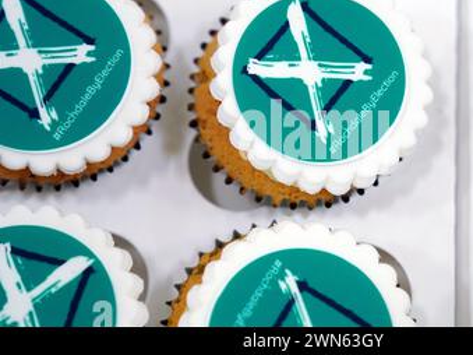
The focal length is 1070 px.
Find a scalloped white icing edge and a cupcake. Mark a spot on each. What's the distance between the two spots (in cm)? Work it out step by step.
Scalloped white icing edge: pixel (293, 241), depth ≈ 32.6 cm
Cupcake: pixel (290, 284), depth ≈ 32.1 cm
Offset across the image ≈ 1.3 cm
Depth offset = 32.6 - 32.1 = 0.5 cm
Distance = sqrt(offset across the image^2 + depth offset^2) = sqrt(1.3^2 + 0.5^2) = 1.4 cm
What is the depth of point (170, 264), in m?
0.350
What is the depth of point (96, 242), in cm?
32.5
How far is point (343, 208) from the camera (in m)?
0.358
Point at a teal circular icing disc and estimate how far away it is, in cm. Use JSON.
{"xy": [300, 294], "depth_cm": 32.0}
